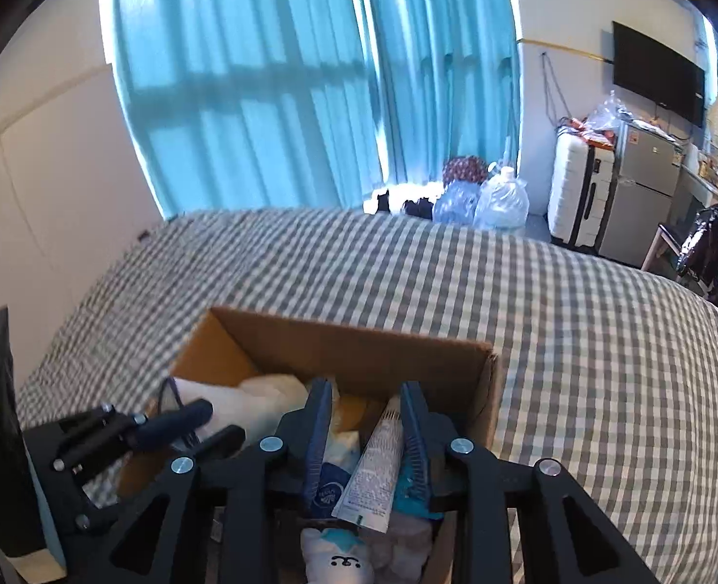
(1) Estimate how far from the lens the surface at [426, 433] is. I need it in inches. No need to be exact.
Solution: It's roughly 3 inches from the lens.
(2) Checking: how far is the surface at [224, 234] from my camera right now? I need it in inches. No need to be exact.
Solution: Its depth is about 20 inches.
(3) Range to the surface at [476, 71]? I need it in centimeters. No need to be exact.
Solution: Approximately 140 centimeters.
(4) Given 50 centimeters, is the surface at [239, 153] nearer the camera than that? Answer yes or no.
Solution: No
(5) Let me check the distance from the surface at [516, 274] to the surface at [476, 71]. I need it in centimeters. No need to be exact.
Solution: Straight line: 184 centimeters.
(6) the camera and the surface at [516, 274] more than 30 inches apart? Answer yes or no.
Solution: No
